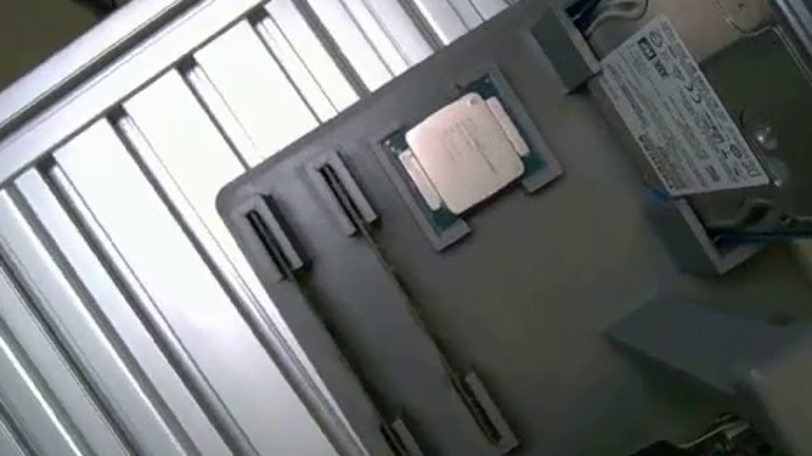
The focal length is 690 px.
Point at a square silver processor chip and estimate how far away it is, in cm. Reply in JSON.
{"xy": [470, 156], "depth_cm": 29.3}
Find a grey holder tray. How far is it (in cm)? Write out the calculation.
Location: (566, 304)
Edge pixels: (331, 392), (646, 192)
Apparent span = sqrt((646 - 331)^2 + (392 - 192)^2) = 373 px
Actual span ≈ 16.5 cm
Distance = focal length * actual span / apparent span = 690 * 16.5 / 373 = 30.5 cm
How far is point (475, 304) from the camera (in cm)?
30.5
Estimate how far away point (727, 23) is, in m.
0.183
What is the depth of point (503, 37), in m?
0.307
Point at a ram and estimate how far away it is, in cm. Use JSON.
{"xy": [418, 311], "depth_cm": 30.4}
